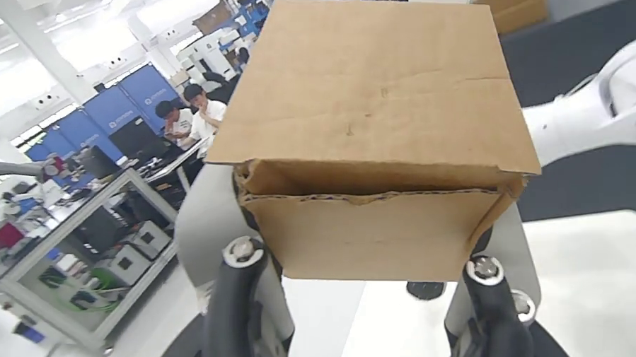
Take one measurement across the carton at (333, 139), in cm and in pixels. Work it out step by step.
Real span ≈ 8.3 cm
Opposite edges: (215, 137), (532, 144)
Span in the image = √((532 - 215)² + (144 - 137)²) = 317 px
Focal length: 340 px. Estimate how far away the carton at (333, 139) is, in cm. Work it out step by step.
Distance from the camera = focal length × real span / span in the image = 340 × 8.3 / 317 = 8.9 cm
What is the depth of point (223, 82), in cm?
450.9
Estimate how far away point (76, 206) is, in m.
2.67
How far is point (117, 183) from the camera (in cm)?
279.0
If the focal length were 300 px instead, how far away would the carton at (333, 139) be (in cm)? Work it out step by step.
Distance from the camera = focal length × real span / span in the image = 300 × 8.3 / 317 = 7.9 cm
